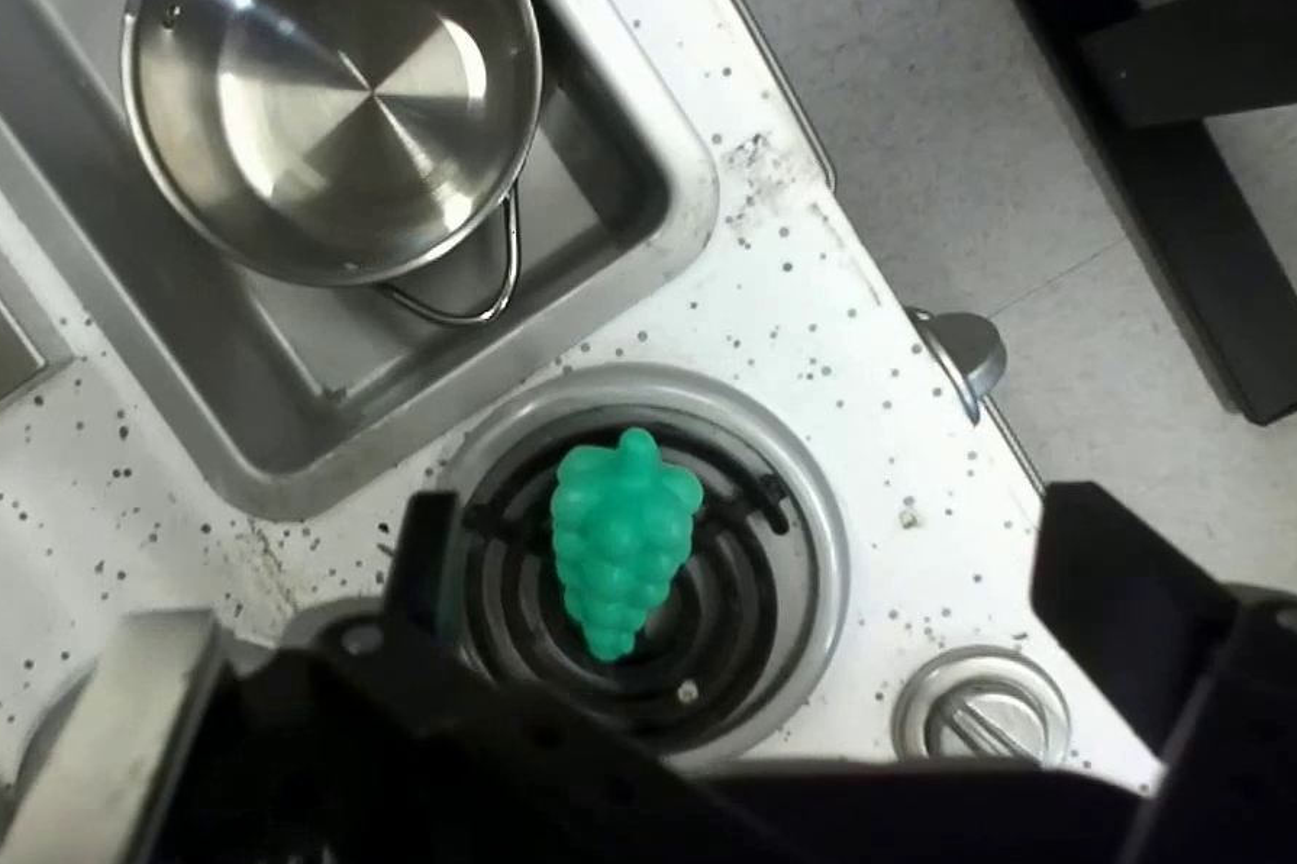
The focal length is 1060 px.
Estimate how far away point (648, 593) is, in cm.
28.1
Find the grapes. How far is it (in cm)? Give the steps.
Location: (629, 541)
Endpoints: (548, 526), (687, 562)
Size in pixels = √((687 - 548)² + (562 - 526)²) = 144 px
Actual size ≈ 3.7 cm
Depth = focal length · actual size / size in pixels = 1060 · 3.7 / 144 = 27.2 cm
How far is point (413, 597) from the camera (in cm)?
12.5
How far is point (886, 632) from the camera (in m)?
0.331
